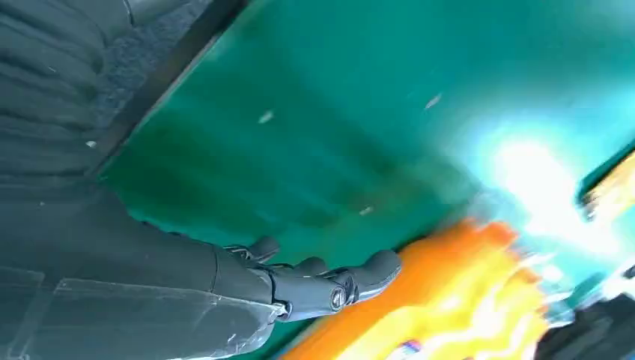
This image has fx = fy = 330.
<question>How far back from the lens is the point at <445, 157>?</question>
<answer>approximately 0.218 m</answer>
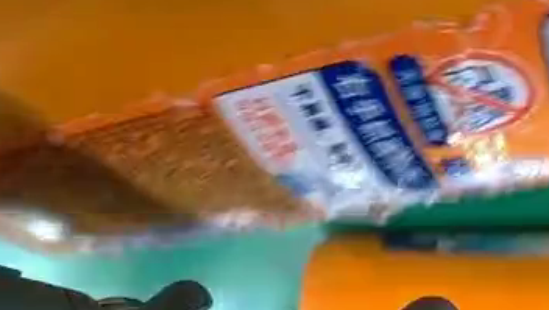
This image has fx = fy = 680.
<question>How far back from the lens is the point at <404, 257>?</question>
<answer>approximately 0.300 m</answer>
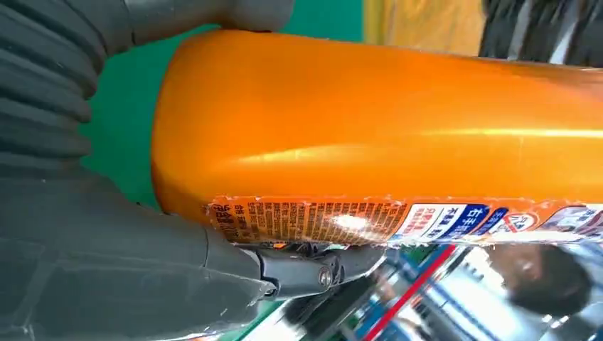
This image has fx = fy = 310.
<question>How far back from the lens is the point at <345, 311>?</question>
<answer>approximately 0.929 m</answer>
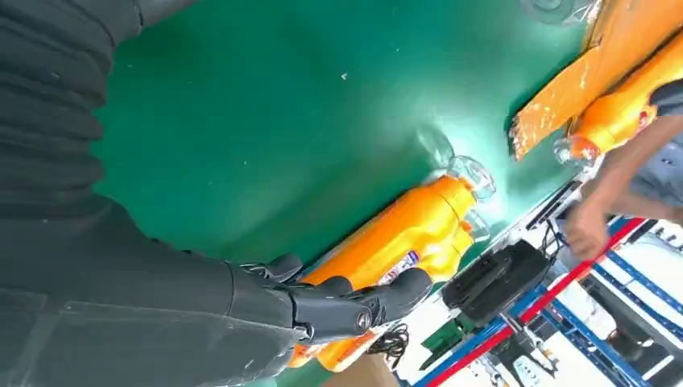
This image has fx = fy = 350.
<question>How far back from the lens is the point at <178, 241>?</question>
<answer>approximately 0.255 m</answer>
